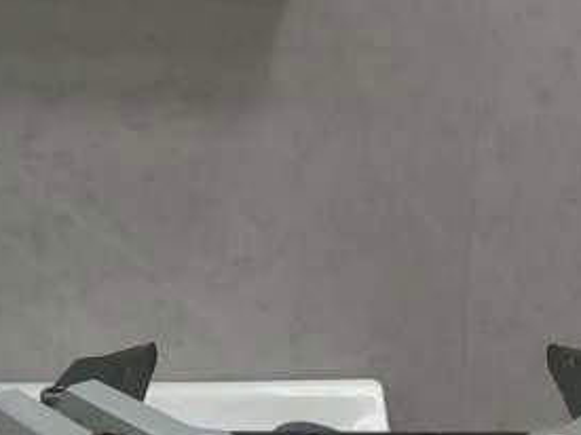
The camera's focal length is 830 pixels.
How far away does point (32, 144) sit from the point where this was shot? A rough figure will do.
Estimated at 0.69 metres.
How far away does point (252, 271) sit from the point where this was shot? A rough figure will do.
Estimated at 0.73 metres.
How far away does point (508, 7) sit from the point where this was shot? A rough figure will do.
Estimated at 0.70 metres.
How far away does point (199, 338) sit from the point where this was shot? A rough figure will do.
Estimated at 0.74 metres.
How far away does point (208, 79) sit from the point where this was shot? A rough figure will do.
Estimated at 0.69 metres.
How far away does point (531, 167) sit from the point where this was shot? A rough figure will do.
Estimated at 0.73 metres.
